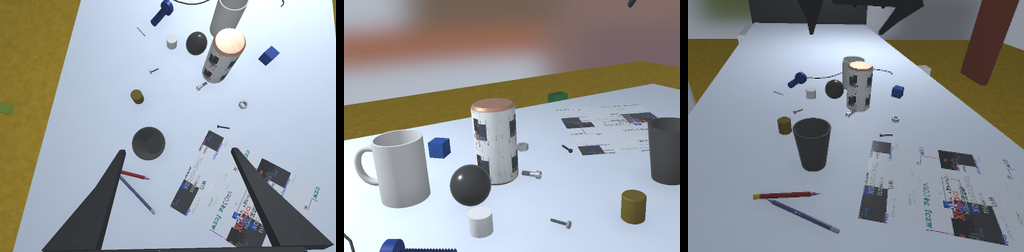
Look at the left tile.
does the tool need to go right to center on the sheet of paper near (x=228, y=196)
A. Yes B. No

A

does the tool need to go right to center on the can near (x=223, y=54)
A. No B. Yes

B

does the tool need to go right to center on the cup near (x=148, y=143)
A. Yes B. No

B

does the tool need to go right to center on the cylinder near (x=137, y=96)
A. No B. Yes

A

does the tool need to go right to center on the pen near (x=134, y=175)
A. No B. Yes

A

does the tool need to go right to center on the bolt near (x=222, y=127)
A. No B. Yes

B

